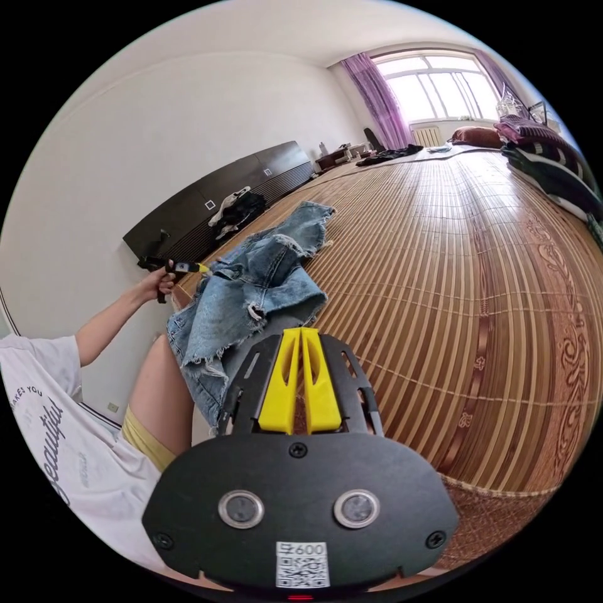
Pixel column 419, row 177 lies at roughly 17.1 inches from the camera.
Pixel column 429, row 305 lies at roughly 6.4 inches from the camera.
Pixel column 397, row 382 lies at roughly 5.2 inches from the camera.
